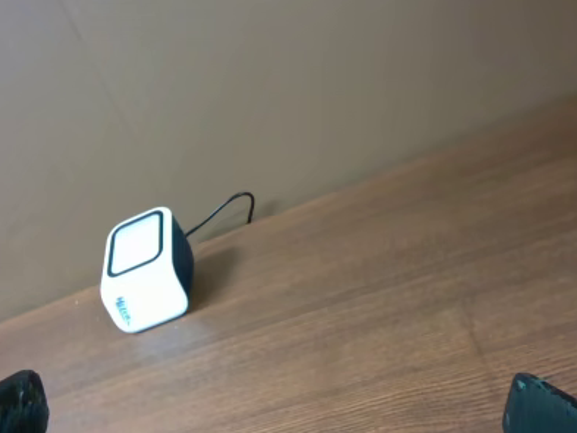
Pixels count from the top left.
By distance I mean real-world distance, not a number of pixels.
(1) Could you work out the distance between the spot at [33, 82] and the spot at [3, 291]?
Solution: 332 millimetres
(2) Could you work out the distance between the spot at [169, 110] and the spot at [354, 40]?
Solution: 245 millimetres
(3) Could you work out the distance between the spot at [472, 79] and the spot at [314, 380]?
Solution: 431 millimetres
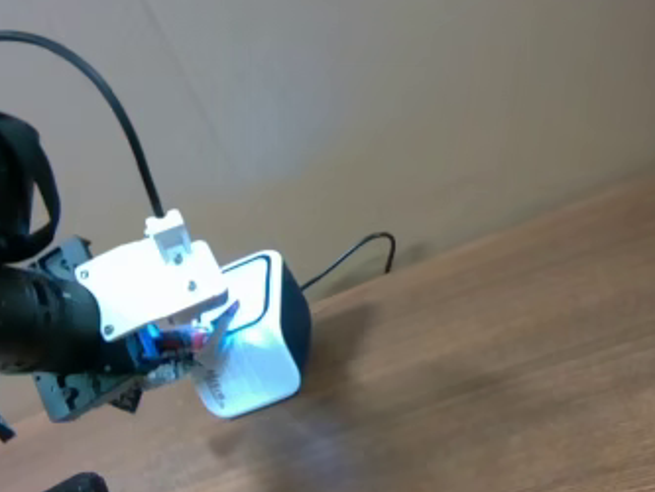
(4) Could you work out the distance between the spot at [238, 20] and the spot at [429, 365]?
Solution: 349 millimetres
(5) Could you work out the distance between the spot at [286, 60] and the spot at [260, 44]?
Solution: 26 millimetres
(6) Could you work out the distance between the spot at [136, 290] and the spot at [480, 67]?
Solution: 359 millimetres
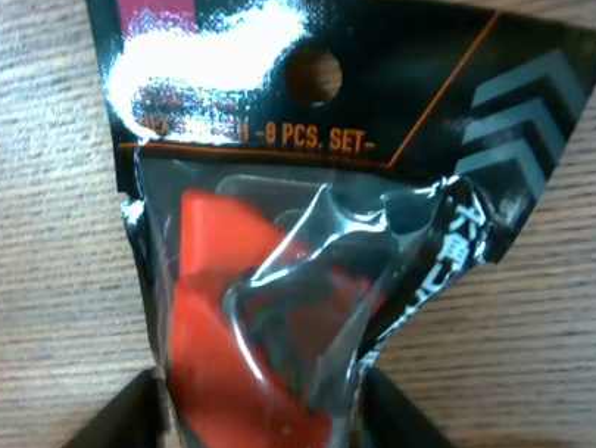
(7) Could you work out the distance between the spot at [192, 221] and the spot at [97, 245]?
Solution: 29 millimetres
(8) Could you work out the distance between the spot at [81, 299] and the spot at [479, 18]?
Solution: 102 millimetres
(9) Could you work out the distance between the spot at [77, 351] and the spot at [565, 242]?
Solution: 112 millimetres
